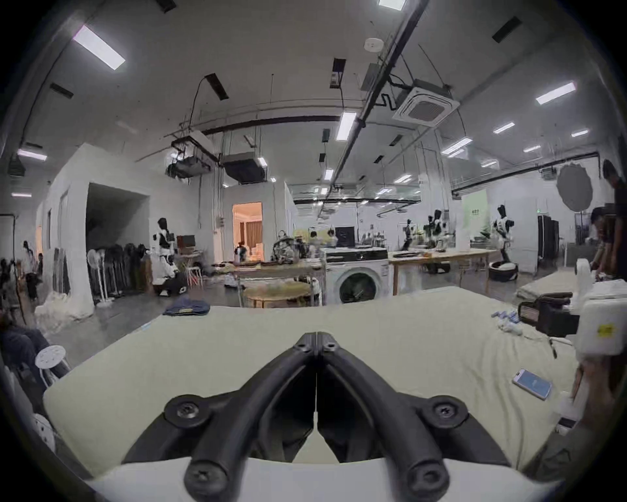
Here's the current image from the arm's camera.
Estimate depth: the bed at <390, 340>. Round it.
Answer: Roughly 65 centimetres.
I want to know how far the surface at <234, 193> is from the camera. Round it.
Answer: Roughly 631 centimetres.
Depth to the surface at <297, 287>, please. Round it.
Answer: Roughly 207 centimetres.
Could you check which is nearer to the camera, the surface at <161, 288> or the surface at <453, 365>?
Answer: The surface at <453, 365>.
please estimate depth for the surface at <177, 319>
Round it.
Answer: Roughly 79 centimetres.
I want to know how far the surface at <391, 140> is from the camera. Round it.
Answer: Roughly 701 centimetres.
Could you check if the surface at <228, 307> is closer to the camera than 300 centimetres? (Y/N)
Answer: Y.
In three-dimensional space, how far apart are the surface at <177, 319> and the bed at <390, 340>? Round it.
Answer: Roughly 106 centimetres.
